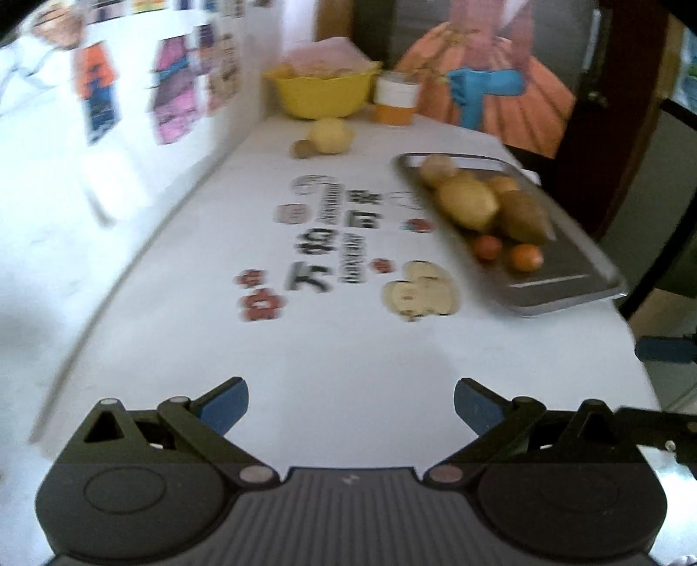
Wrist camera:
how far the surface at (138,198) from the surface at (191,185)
11.7 centimetres.
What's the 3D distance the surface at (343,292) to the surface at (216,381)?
11.2 centimetres.
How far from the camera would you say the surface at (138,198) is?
21.8 centimetres.
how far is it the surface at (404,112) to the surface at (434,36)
40.2 centimetres.
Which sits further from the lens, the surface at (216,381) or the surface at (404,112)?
The surface at (404,112).
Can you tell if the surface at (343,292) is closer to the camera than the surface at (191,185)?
Yep.
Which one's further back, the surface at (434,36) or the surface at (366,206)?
The surface at (434,36).
